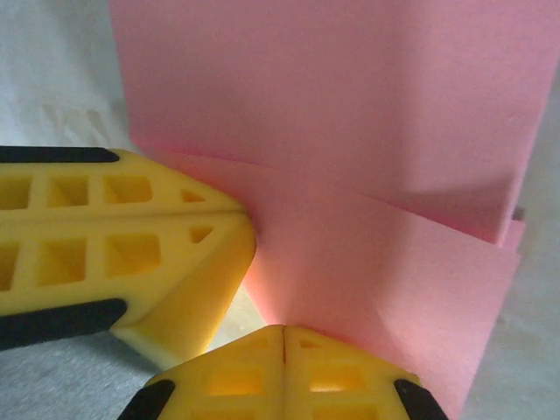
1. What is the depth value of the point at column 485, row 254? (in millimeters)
Roughly 60 millimeters
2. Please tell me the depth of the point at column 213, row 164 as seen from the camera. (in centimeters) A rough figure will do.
Roughly 9 centimeters
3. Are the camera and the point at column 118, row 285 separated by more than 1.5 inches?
Yes
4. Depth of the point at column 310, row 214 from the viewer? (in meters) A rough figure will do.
Roughly 0.08 meters
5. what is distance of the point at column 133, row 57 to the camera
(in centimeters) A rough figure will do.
Roughly 10 centimeters
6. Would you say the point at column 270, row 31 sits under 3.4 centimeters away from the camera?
No
